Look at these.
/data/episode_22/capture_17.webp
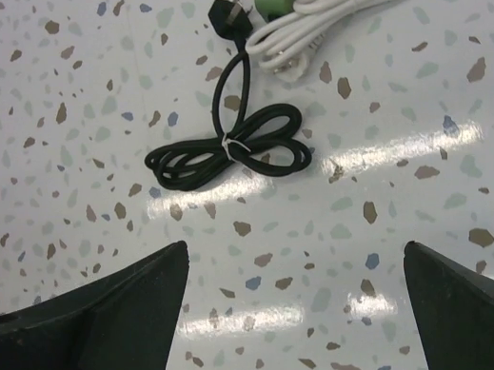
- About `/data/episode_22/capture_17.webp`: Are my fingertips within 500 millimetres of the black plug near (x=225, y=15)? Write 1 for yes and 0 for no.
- 1
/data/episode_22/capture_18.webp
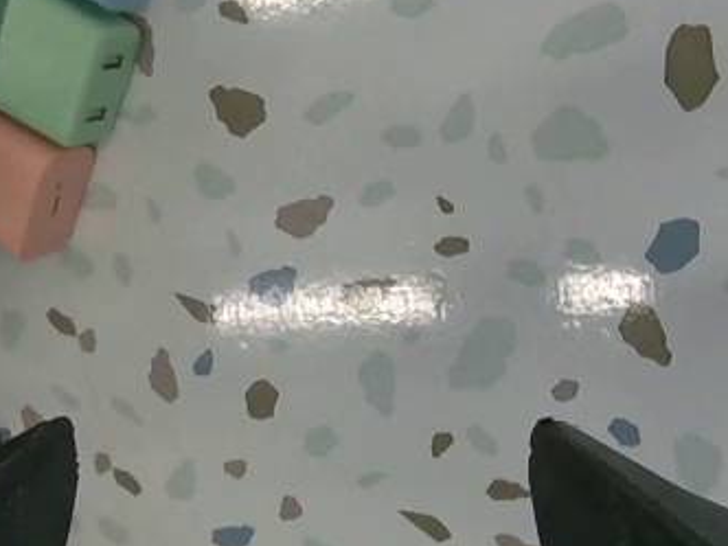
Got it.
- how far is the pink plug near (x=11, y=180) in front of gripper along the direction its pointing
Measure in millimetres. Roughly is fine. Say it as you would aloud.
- one hundred thirty-one millimetres
